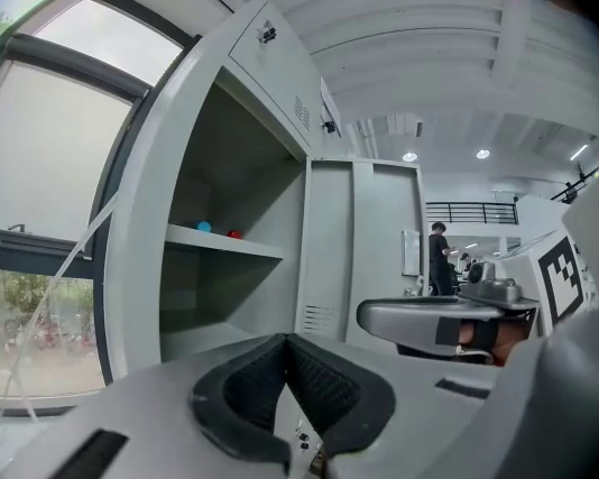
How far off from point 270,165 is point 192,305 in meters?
0.52

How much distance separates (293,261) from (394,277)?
207 mm

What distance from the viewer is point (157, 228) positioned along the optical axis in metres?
0.11

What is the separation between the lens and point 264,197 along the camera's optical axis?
0.42m

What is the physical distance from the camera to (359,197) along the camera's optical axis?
334mm

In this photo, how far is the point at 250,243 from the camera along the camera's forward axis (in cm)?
29.2

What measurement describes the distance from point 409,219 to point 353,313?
22.4 centimetres

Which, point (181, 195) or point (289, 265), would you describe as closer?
point (289, 265)

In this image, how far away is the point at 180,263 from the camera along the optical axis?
46.8cm

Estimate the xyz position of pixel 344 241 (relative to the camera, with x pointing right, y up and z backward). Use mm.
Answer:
(90, -4, -332)

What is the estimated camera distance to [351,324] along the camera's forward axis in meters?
0.29

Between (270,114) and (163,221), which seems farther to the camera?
(270,114)

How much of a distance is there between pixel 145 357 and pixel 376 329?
18.0 centimetres

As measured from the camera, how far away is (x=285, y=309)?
34.0 centimetres

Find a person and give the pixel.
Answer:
[439, 257]

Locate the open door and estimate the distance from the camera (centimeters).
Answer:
(353, 247), 31.9 centimeters

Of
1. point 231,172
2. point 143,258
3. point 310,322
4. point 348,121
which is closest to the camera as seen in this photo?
point 143,258

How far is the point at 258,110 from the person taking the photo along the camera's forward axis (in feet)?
0.77

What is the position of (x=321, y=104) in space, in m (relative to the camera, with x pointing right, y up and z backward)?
(0.078, 0.430, -0.470)
